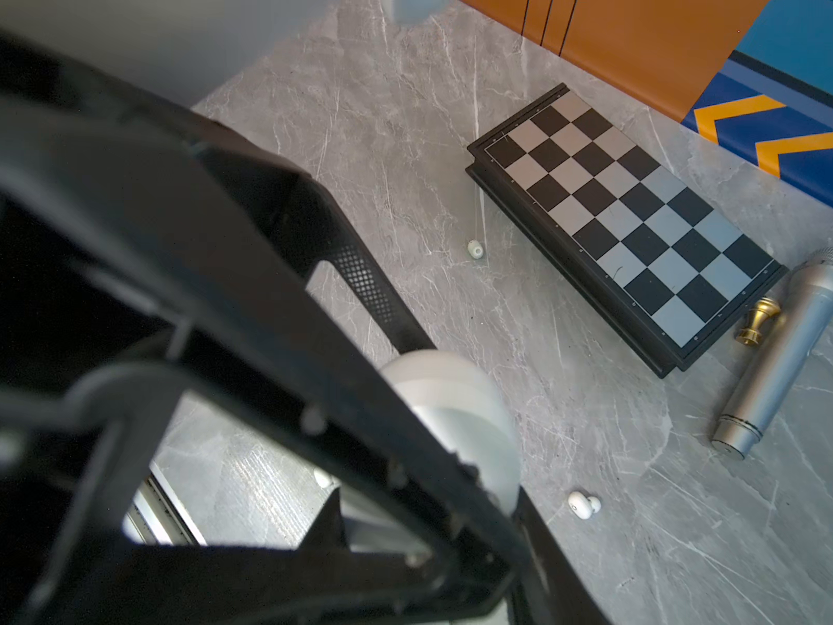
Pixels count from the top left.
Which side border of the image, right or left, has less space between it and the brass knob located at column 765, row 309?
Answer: Right.
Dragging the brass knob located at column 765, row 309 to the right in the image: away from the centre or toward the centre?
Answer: Away from the centre.
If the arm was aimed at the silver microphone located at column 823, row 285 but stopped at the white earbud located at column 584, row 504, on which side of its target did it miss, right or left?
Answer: Left.
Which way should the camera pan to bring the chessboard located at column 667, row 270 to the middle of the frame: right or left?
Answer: Right.
